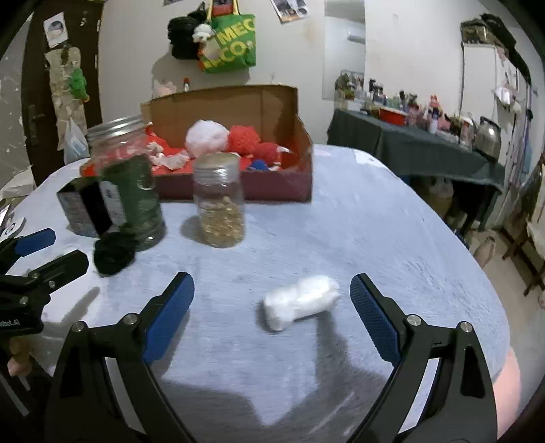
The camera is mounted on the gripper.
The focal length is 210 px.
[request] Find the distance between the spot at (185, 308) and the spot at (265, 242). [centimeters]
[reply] approximately 11 centimeters
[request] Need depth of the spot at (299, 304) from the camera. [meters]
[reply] approximately 0.12 meters
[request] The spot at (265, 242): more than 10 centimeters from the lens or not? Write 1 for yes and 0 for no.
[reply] 1
